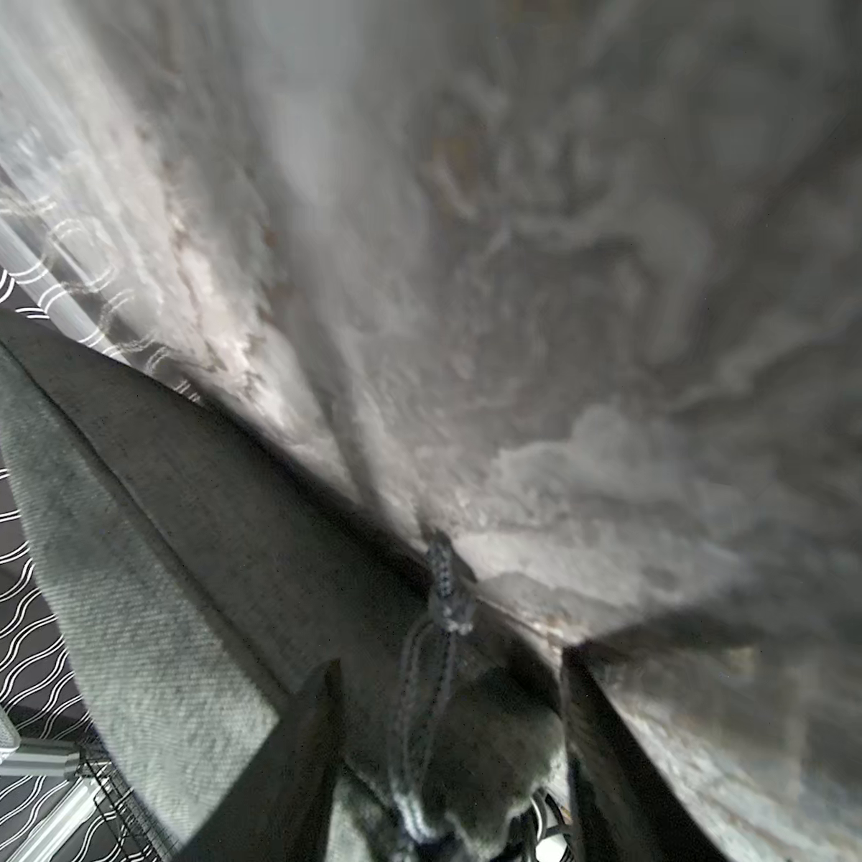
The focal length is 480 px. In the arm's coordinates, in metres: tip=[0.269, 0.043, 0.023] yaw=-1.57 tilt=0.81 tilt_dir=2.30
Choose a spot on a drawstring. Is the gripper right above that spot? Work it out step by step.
Drawstring: at (447, 620)
Where the gripper would land: (512, 617)
Error right in the image ≈ -0.011 m
Error up in the image ≈ 0.002 m
Image right, in the arm's axes = (cos(yaw), sin(yaw)) = (cos(-1.57), sin(-1.57)) = (0.001, -1.000)
Image up, in the arm's axes = (-sin(yaw), cos(yaw)) = (1.000, 0.001)
Move = error right × image right + error up × image up = -0.011 × (0.001, -1.000) + 0.002 × (1.000, 0.001) = (0.002, 0.011) m
Target = tip + move = (0.269, 0.043) + (0.002, 0.011) = (0.271, 0.054) m
Distance to move = √(0.002² + 0.011²) = 0.011 m
Lined up (within 0.02 m)? 0.011 < 0.02, so yes
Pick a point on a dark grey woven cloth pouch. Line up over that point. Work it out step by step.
Dark grey woven cloth pouch: at (207, 585)
Where the gripper would land: (512, 617)
Error right in the image ≈ -0.062 m
Error up in the image ≈ -0.008 m (measured in the arm's xy plane; from this camera angle, the point appears above the landing spot)
Image right, in the arm's axes = (cos(yaw), sin(yaw)) = (cos(-1.57), sin(-1.57)) = (0.001, -1.000)
Image up, in the arm's axes = (-sin(yaw), cos(yaw)) = (1.000, 0.001)
Move = error right × image right + error up × image up = -0.062 × (0.001, -1.000) + (-0.008) × (1.000, 0.001) = (-0.008, 0.062) m
Target = tip + move = (0.269, 0.043) + (-0.008, 0.062) = (0.261, 0.105) m
Distance to move = √((-0.008)² + 0.062²) = 0.063 m
Lined up before moving (within 0.02 m)? 0.063 ≥ 0.02, so no
